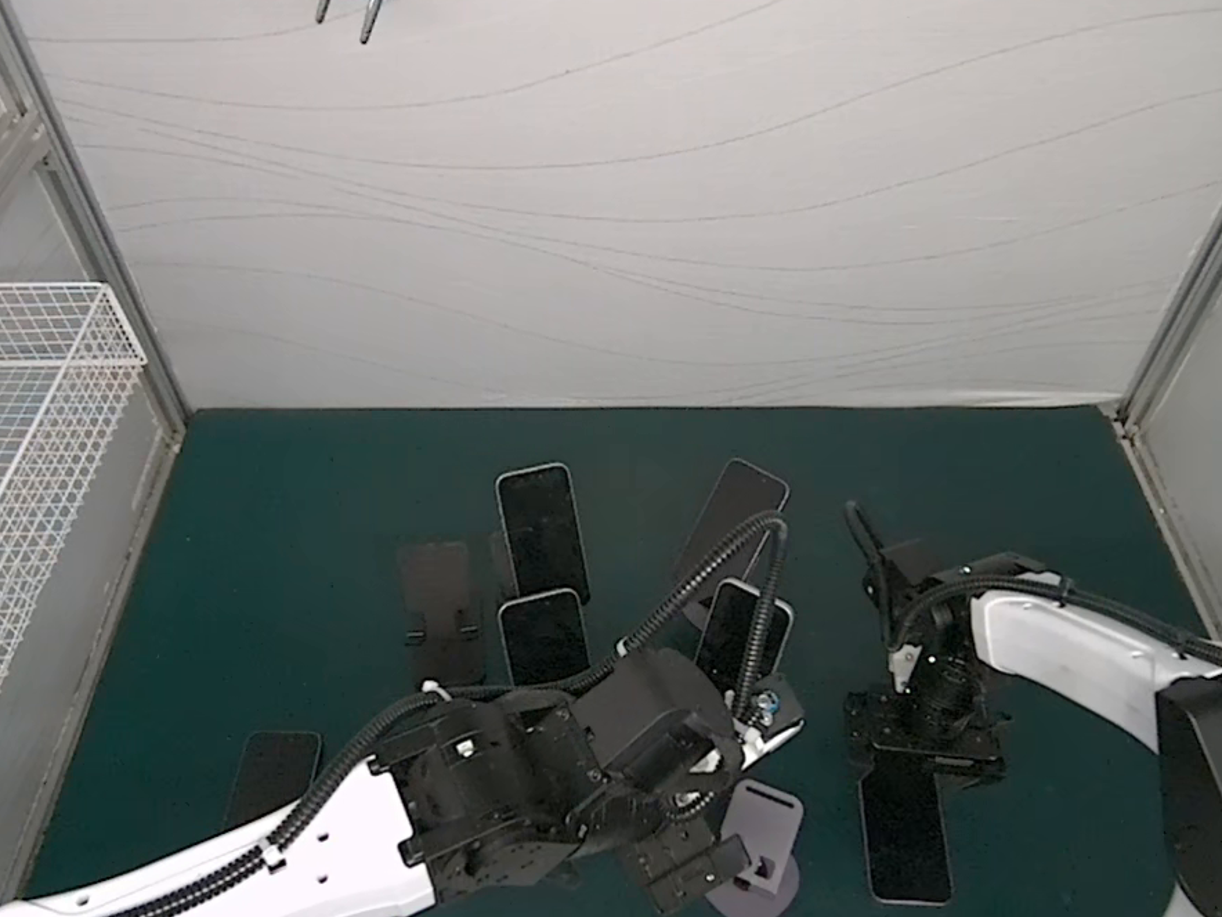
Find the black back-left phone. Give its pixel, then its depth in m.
(538, 505), 0.959 m
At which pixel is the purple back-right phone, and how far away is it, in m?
(747, 504), 1.003 m
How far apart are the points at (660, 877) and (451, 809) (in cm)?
19.5
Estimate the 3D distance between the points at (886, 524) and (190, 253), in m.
0.83
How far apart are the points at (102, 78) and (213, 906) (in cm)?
82.0
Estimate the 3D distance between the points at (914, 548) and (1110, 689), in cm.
25.2
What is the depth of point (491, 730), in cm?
50.5
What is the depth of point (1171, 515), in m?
1.21
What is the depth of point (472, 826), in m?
0.45
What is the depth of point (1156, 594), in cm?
109.9
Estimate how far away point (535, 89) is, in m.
0.95
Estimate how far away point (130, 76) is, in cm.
94.3
